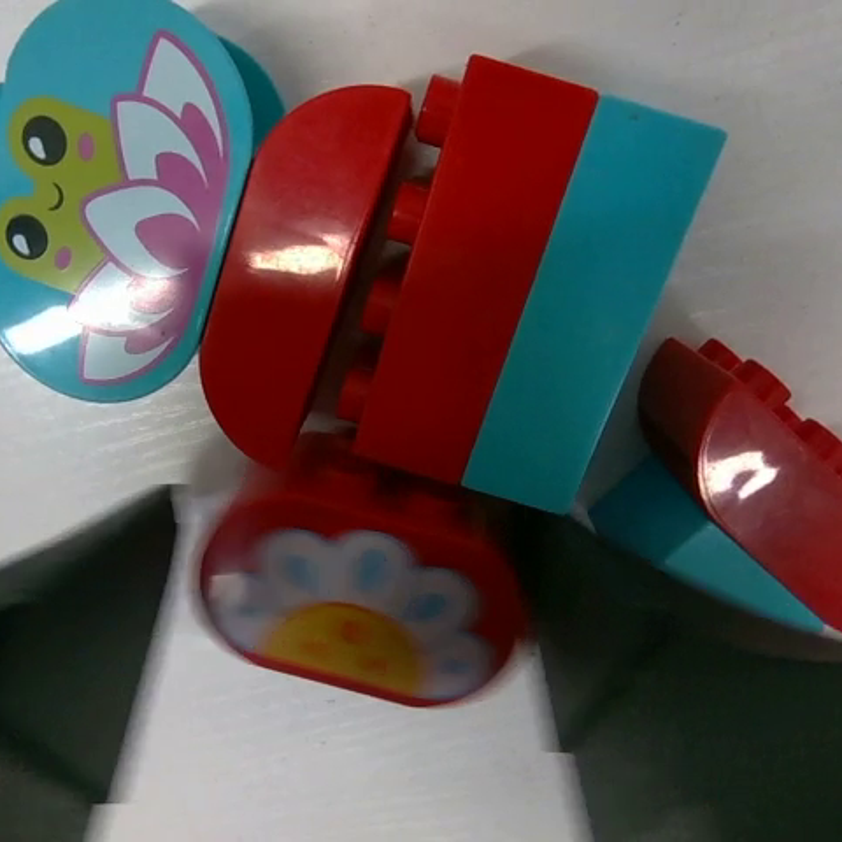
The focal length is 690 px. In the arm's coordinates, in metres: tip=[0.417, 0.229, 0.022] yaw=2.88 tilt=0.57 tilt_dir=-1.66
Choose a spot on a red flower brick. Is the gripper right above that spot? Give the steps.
Red flower brick: pixel (360, 606)
Spot straight below the gripper: (344, 504)
Offset right in the picture ≈ 0.007 m
Offset up in the picture ≈ -0.007 m
Picture right, in the arm's axes = (cos(yaw), sin(yaw)) = (cos(2.88), sin(2.88)) = (-0.966, 0.259)
Picture up, in the arm's axes = (-sin(yaw), cos(yaw)) = (-0.259, -0.966)
Move = offset right · picture right + offset up · picture up = 0.007 · (-0.966, 0.259) + (-0.007) · (-0.259, -0.966) = (-0.005, 0.009) m
Target = tip + move = (0.417, 0.229) + (-0.005, 0.009) = (0.412, 0.238) m
Length of the move = √((-0.005)² + 0.009²) = 0.010 m
Lined up (within 0.02 m)? 0.010 < 0.02, so yes
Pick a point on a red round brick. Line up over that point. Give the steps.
Red round brick: pixel (295, 264)
Spot straight below the gripper: (344, 504)
Offset right in the picture ≈ -0.002 m
Offset up in the picture ≈ 0.053 m
Picture right, in the arm's axes = (cos(yaw), sin(yaw)) = (cos(2.88), sin(2.88)) = (-0.966, 0.259)
Picture up, in the arm's axes = (-sin(yaw), cos(yaw)) = (-0.259, -0.966)
Move = offset right · picture right + offset up · picture up = -0.002 · (-0.966, 0.259) + 0.053 · (-0.259, -0.966) = (-0.012, -0.052) m
Target = tip + move = (0.417, 0.229) + (-0.012, -0.052) = (0.405, 0.177) m
Length of the move = √((-0.012)² + (-0.052)²) = 0.053 m
Lined up already (within 0.02 m)? 0.053 ≥ 0.02, so no
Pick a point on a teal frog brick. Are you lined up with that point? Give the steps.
Teal frog brick: pixel (100, 220)
Spot straight below the gripper: (344, 504)
Offset right in the picture ≈ -0.033 m
Offset up in the picture ≈ 0.060 m
Picture right, in the arm's axes = (cos(yaw), sin(yaw)) = (cos(2.88), sin(2.88)) = (-0.966, 0.259)
Picture up, in the arm's axes = (-sin(yaw), cos(yaw)) = (-0.259, -0.966)
Move = offset right · picture right + offset up · picture up = -0.033 · (-0.966, 0.259) + 0.060 · (-0.259, -0.966) = (0.016, -0.067) m
Target = tip + move = (0.417, 0.229) + (0.016, -0.067) = (0.433, 0.162) m
Length of the move = √(0.016² + (-0.067)²) = 0.069 m
Lined up (within 0.02 m)? 0.069 ≥ 0.02, so no
